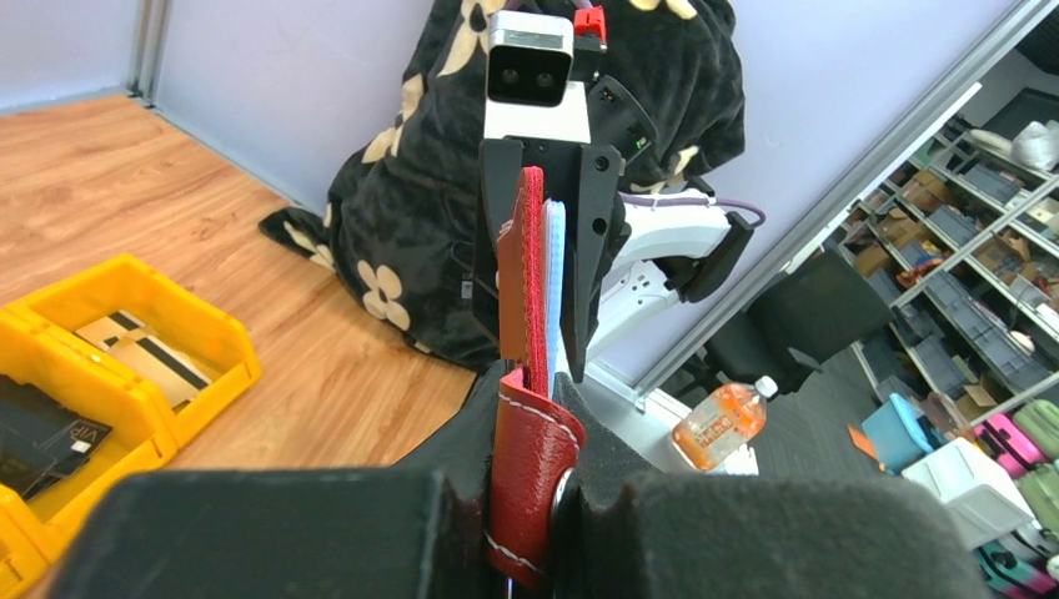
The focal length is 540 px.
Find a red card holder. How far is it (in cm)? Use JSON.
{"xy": [538, 442], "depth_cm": 8.0}
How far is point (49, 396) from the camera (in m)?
0.48
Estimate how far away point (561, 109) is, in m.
0.29
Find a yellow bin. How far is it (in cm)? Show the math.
Location: (119, 286)
Endpoints: (75, 276), (231, 402)
Apparent size = √((231 − 75)² + (402 − 276)²) = 201 px
Actual size ≈ 18.6 cm
Distance = focal length × actual size / apparent size = 540 × 18.6 / 201 = 50.0 cm
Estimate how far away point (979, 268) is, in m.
4.37
